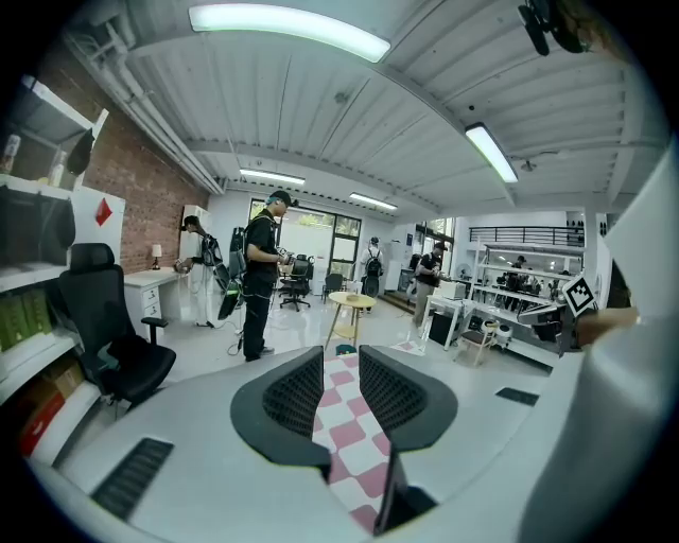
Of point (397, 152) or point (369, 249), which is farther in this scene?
point (369, 249)

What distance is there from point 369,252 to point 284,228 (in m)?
2.710

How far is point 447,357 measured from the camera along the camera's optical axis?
194.3 cm

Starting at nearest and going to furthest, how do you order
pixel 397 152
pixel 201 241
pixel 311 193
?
pixel 201 241 < pixel 397 152 < pixel 311 193

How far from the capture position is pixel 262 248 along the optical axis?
4.234ft

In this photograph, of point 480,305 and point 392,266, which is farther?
point 392,266

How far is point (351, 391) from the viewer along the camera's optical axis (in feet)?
1.512

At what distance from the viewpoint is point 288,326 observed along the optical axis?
2.474 meters

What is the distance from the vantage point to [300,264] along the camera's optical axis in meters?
4.149

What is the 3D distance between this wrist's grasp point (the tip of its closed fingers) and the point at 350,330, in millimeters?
2096

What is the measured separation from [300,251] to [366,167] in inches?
121.76

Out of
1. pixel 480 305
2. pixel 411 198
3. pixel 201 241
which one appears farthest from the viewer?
pixel 411 198

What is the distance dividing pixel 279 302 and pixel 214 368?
223.8 cm

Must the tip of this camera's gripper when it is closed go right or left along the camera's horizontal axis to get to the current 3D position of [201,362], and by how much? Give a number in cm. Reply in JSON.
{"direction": "left", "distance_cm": 149.8}

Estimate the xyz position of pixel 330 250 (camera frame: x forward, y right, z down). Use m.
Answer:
(5.225, -0.270, -0.644)

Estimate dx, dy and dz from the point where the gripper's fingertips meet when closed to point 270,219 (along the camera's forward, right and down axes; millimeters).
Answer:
(1222, -620, -513)

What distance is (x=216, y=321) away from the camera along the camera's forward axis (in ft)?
7.059

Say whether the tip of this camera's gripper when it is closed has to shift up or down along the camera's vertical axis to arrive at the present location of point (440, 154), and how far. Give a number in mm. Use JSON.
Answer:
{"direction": "up", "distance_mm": 1770}

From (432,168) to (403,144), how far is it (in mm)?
774

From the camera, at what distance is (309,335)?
229.7 cm

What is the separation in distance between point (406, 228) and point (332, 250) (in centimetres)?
283.9

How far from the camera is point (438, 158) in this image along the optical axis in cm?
193.5

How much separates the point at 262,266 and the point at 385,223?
4.989m

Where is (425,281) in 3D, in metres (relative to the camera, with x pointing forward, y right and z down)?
(2.849, 1.671, 0.215)

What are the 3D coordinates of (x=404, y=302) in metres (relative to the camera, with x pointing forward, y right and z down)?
(4.392, 1.907, 0.939)

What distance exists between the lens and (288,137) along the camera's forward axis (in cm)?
194.9
